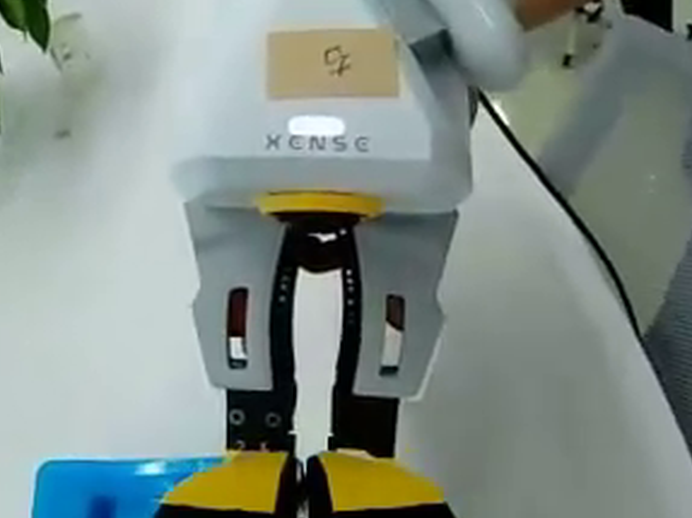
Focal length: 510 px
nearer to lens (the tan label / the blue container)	tan label
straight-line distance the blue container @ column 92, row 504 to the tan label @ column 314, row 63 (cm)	28.0
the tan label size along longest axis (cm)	2.5
